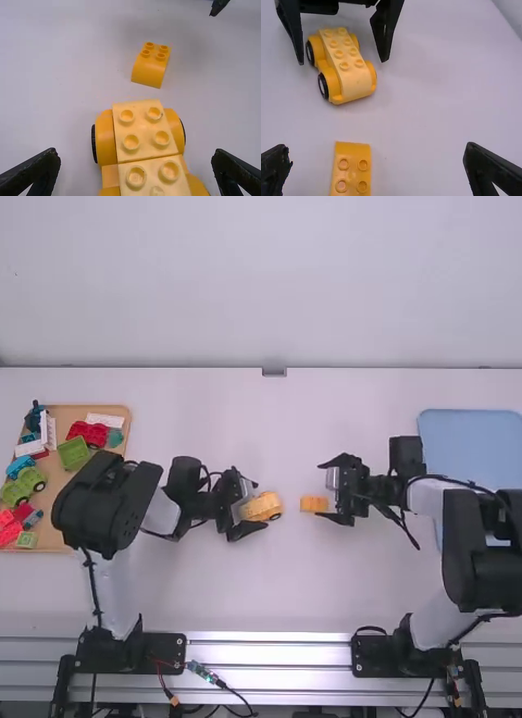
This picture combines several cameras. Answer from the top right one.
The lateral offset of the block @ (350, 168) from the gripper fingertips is 0.021 m left.
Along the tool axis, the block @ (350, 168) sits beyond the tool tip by 0.033 m.
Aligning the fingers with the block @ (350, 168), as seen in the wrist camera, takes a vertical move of 0.051 m down.
